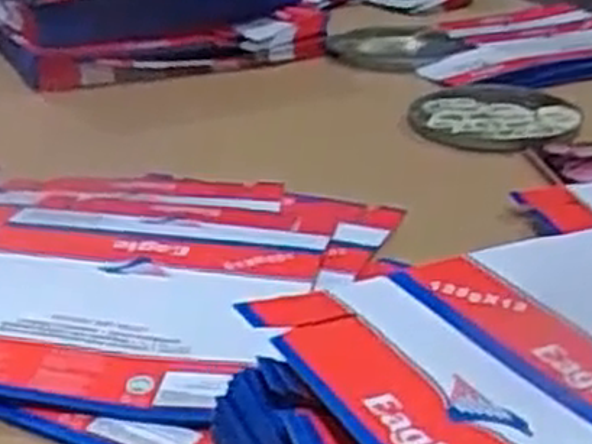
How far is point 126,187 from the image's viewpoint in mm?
893

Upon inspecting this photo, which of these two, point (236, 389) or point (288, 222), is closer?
point (236, 389)

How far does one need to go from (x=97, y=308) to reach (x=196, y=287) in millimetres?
65

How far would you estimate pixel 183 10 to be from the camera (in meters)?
1.226

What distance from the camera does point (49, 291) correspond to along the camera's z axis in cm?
69.0

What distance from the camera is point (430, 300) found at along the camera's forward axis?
531 millimetres

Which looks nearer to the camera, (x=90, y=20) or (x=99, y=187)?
(x=99, y=187)

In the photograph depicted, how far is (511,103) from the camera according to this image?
41.96 inches

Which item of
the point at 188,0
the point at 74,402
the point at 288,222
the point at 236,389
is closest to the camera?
the point at 236,389

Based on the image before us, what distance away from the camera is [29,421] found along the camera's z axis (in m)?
0.595

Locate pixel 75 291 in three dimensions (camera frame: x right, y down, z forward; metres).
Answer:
(-0.141, 0.044, 0.692)

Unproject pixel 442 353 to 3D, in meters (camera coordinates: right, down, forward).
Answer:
(0.065, 0.059, 0.483)

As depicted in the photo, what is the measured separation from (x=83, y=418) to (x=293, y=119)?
0.566 metres

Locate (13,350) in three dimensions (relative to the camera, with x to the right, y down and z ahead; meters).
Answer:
(-0.165, 0.075, 0.634)

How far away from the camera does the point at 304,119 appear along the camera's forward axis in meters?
1.098

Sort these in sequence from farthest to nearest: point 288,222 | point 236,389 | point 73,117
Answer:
point 73,117 → point 288,222 → point 236,389

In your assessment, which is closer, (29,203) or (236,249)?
(236,249)

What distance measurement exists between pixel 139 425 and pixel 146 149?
0.480 meters

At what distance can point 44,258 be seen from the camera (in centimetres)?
73.2

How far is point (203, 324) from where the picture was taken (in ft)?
2.153

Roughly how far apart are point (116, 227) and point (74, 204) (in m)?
0.078

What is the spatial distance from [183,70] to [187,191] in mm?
349
